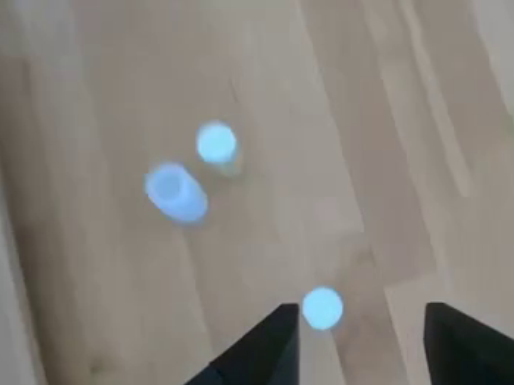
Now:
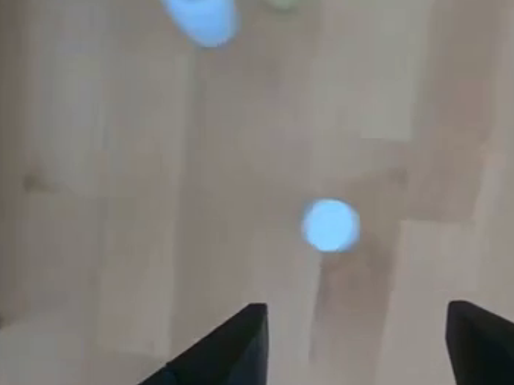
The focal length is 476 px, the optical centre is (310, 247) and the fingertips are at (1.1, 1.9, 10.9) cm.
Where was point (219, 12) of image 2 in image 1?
[192, 196]
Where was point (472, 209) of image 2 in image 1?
[434, 259]
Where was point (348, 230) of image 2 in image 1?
[339, 306]
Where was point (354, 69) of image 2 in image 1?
[301, 193]
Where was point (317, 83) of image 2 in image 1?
[279, 213]
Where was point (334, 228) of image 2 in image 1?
[327, 309]
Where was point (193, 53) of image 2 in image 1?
[184, 231]
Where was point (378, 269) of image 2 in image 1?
[383, 335]
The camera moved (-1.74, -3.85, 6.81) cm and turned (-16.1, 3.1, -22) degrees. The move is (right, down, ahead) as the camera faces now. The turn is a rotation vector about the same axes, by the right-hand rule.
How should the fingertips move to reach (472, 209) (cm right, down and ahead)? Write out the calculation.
In image 1: (434, 259)
Lens distortion: small
Corrected for the turn = (434, 259) rotated by (16.1, -3.1, 22) degrees = (421, 169)
Disparity in x = 421 − 472 = -51 px
Pixels from centre = 421 − 310 = 111 px
Depth = (focal length × move right − pixels from centre × move ahead) ÷ disparity = (476 × (-1.74) − 111 × 6.81) ÷ (-51) = (-828.24 − 755.91) ÷ (-51) = -1584.15 ÷ (-51) = 31.1 cm
Right of the camera = (x − centre x) × depth ÷ focal length = (472 − 310) × 31.1 ÷ 476 = 10.6 cm
Down from the camera = (y − centre y) × depth ÷ focal length = (209 − 247) × 31.1 ÷ 476 = -2.5 cm
From the fingertips = (right, down, depth) − fingertips = (10.6, -2.5, 31.1) − (1.1, 1.9, 10.9) = (9.5, -4.4, 20.2) cm
Between the fingers? no
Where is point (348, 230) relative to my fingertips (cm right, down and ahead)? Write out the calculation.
In image 1: (339, 306)
Lens distortion: small
Corrected for the turn = (339, 306) rotated by (16.1, -3.1, 22) degrees = (315, 176)
Disparity in y = 176 − 230 = -54 px
Pixels from centre = 176 − 247 = -71 px
Depth = (focal length × move down − pixels from centre × move ahead) ÷ disparity = (476 × (-3.85) − (-71) × 6.81) ÷ (-54) = (-1832.6 − (-483.51)) ÷ (-54) = -1349.09 ÷ (-54) = 25.0 cm
Right of the camera = (x − centre x) × depth ÷ focal length = (348 − 310) × 25.0 ÷ 476 = 2.0 cm
Down from the camera = (y − centre y) × depth ÷ focal length = (230 − 247) × 25.0 ÷ 476 = -0.9 cm
From the fingertips = (right, down, depth) − fingertips = (2.0, -0.9, 25.0) − (1.1, 1.9, 10.9) = (0.9, -2.8, 14.1) cm
Between the fingers? no
